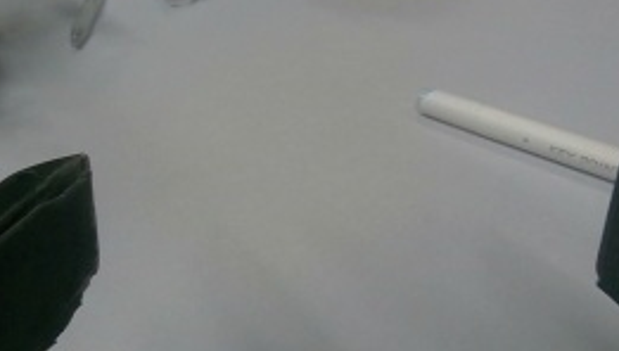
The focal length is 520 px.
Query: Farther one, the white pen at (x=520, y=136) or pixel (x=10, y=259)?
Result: The white pen at (x=520, y=136) sits farther back.
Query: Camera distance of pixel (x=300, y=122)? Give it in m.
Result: 0.253 m from the camera.
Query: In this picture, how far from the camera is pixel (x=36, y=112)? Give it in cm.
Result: 30.1 cm or so.
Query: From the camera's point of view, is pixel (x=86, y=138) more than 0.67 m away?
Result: no
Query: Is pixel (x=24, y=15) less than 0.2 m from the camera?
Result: no
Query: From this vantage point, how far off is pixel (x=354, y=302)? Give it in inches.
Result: About 7.1 in from the camera.
